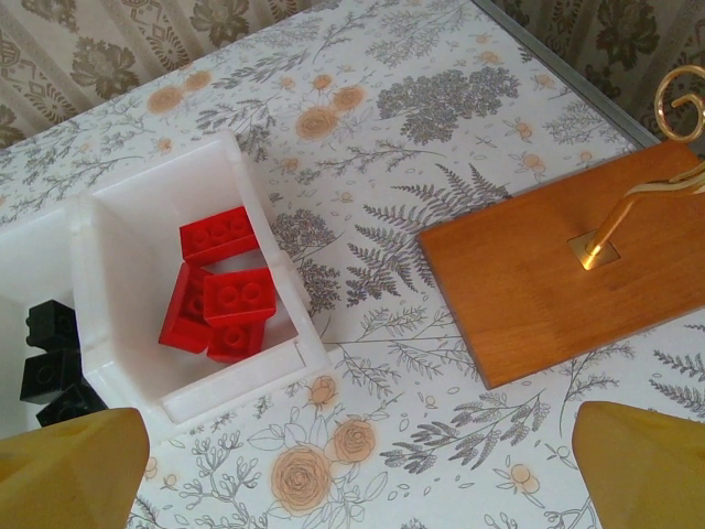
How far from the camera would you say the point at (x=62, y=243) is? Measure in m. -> 0.327
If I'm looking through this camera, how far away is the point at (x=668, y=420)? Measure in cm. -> 7.9
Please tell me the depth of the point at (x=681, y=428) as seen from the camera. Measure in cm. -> 7.6
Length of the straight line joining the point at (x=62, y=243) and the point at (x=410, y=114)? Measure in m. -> 0.311
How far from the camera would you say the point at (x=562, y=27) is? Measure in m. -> 0.444
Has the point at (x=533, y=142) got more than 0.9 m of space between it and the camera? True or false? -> False
